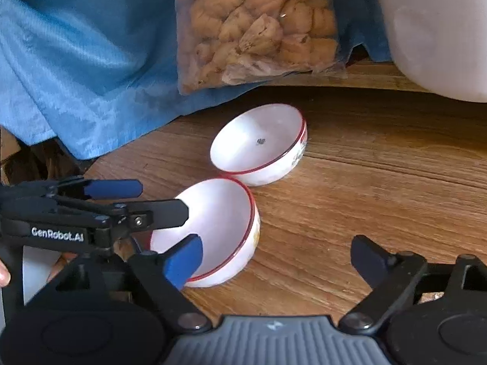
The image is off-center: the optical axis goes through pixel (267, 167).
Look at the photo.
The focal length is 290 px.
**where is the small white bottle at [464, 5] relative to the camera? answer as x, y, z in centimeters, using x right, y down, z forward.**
(8.6, -7.5, 9.2)

